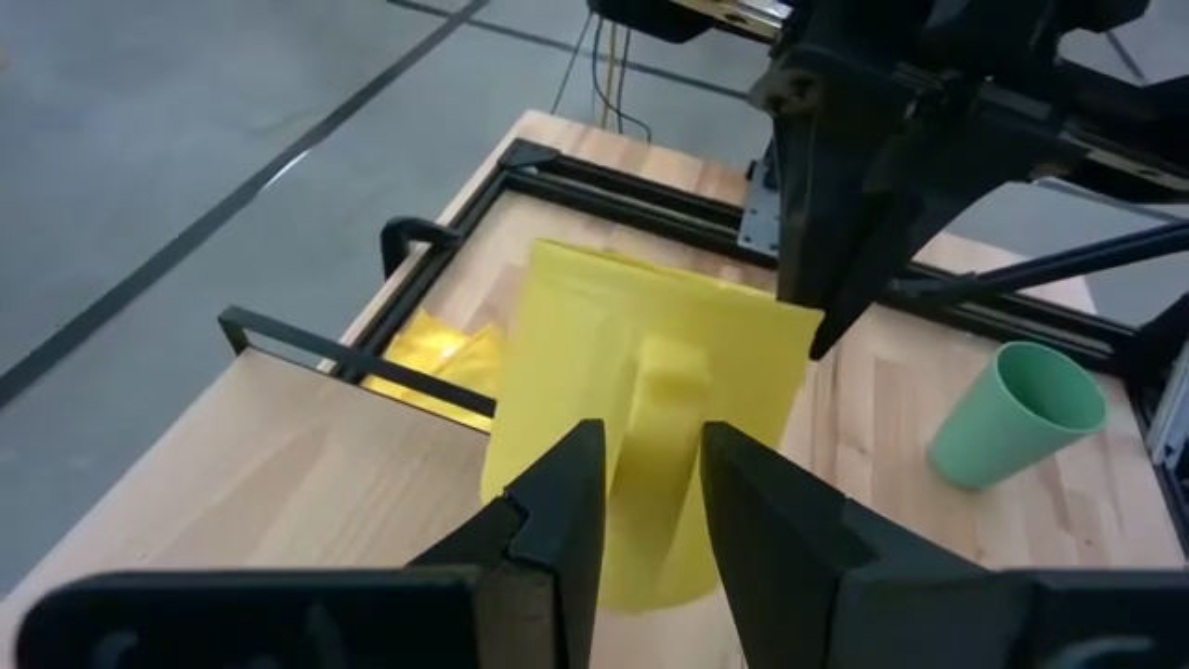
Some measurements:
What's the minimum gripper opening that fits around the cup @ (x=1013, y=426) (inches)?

Approximately 3.1 inches.

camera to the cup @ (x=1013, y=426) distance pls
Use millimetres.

Approximately 448 millimetres.

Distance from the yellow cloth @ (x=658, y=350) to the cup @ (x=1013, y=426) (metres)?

Approximately 0.443 metres.

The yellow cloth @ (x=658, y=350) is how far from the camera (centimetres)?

Approximately 12.6 centimetres.

